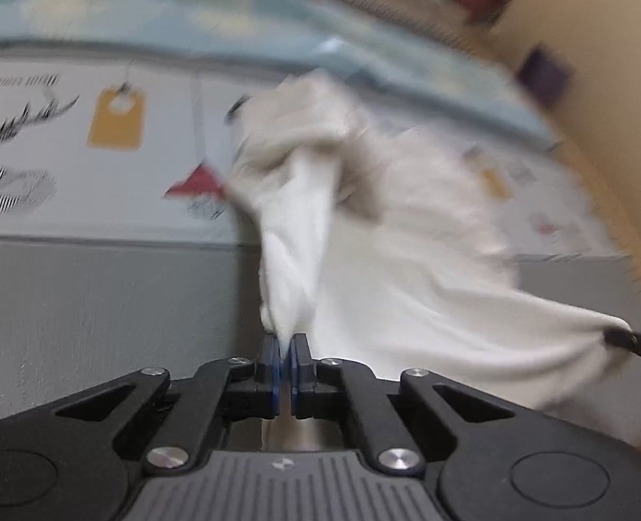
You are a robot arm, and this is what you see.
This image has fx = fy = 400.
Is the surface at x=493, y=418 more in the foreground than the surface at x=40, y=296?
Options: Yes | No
Yes
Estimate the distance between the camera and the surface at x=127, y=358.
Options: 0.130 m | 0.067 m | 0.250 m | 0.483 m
0.250 m
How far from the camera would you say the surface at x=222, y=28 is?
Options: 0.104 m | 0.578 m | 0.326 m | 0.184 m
0.578 m
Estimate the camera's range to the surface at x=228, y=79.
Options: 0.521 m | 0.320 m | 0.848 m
0.521 m
